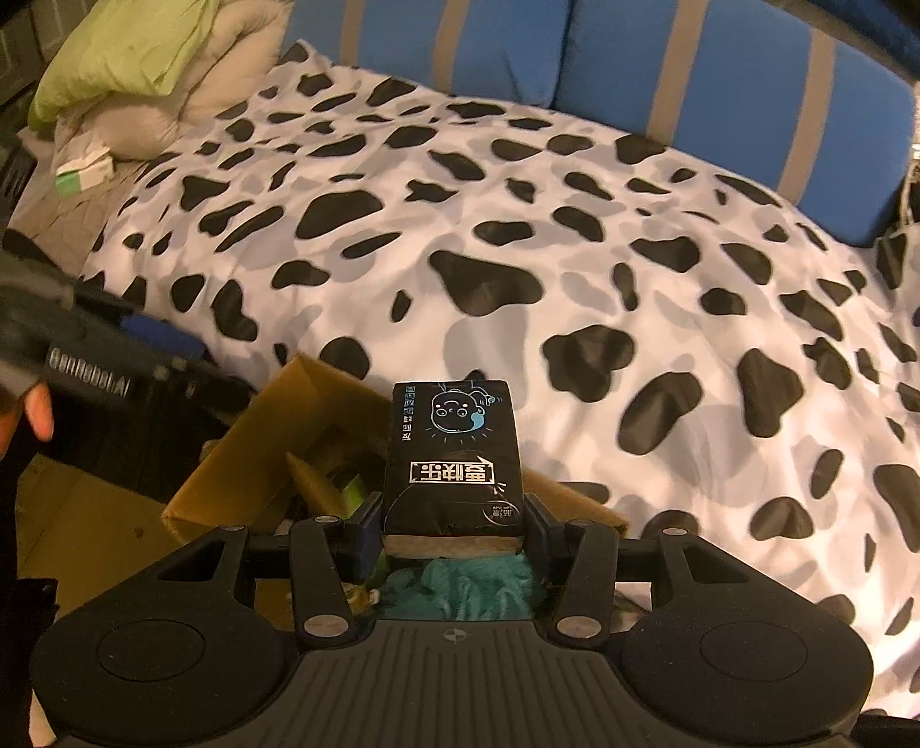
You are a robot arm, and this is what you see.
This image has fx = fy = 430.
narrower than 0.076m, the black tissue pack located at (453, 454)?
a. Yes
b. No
a.
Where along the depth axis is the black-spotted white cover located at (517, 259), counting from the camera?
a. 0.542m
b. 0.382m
b.
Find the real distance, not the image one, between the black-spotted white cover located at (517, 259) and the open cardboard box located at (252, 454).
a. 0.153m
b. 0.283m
b.
